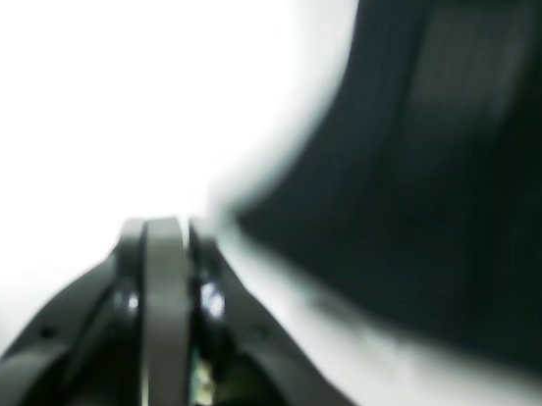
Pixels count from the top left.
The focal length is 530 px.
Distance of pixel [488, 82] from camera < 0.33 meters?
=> Yes.
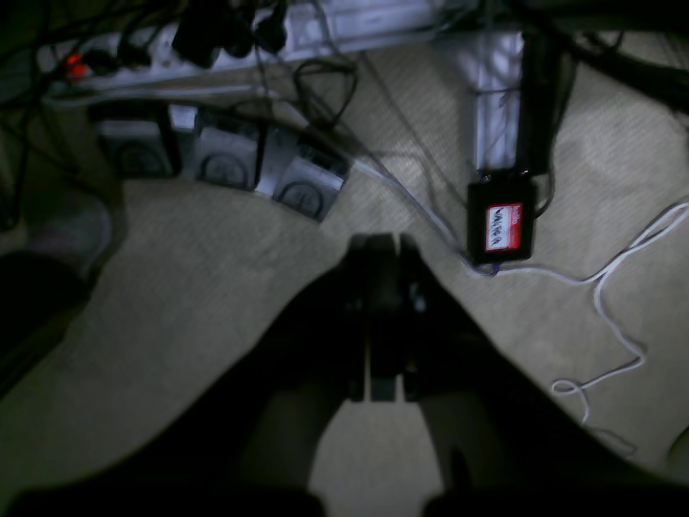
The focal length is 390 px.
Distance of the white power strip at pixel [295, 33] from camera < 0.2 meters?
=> No.
